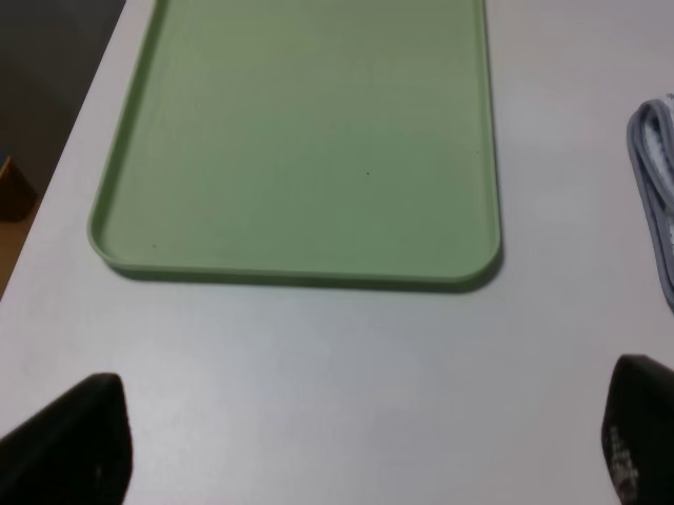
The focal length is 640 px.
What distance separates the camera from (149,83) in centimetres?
47.8

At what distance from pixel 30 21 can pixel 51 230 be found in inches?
19.48

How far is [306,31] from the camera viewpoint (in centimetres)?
50.6

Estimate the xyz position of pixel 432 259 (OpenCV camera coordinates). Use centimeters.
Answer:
(6.0, 0.6, 39.6)

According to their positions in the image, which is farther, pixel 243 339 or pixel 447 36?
pixel 447 36

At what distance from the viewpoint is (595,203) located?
419 mm

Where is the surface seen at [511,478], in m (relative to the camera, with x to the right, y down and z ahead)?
(0.090, 0.117, 0.330)

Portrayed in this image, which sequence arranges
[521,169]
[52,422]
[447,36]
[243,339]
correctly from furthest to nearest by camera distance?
[447,36] > [521,169] > [243,339] > [52,422]

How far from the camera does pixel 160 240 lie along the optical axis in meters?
0.406

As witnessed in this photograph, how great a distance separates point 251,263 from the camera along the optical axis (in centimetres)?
39.6

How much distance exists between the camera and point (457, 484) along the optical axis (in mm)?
328

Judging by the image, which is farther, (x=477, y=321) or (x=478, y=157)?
(x=478, y=157)

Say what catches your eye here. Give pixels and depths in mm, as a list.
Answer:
- tray (317,126): 454 mm

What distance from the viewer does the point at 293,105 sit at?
465 mm

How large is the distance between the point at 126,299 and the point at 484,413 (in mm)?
217

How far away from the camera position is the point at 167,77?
48.1 centimetres

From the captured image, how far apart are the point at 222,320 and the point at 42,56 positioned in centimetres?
62.8

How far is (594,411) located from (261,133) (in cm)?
27.6
